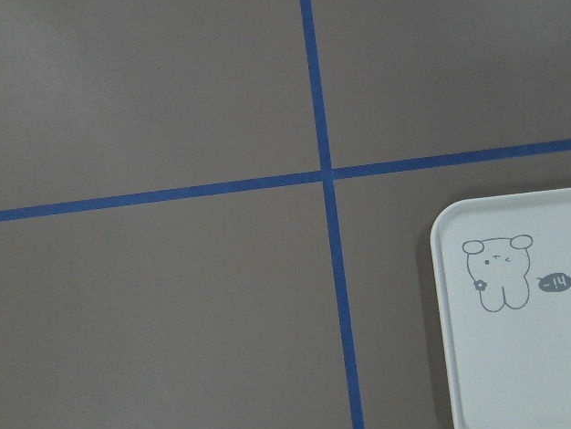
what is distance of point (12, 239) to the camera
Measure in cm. 39.7 cm
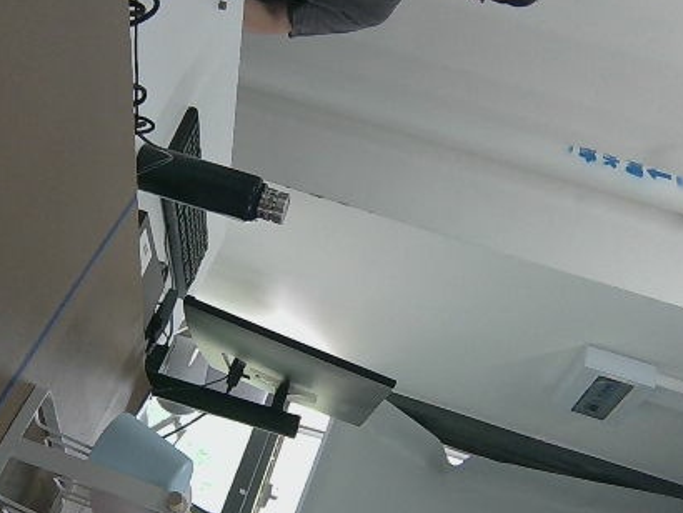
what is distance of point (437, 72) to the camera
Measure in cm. 284.2 cm
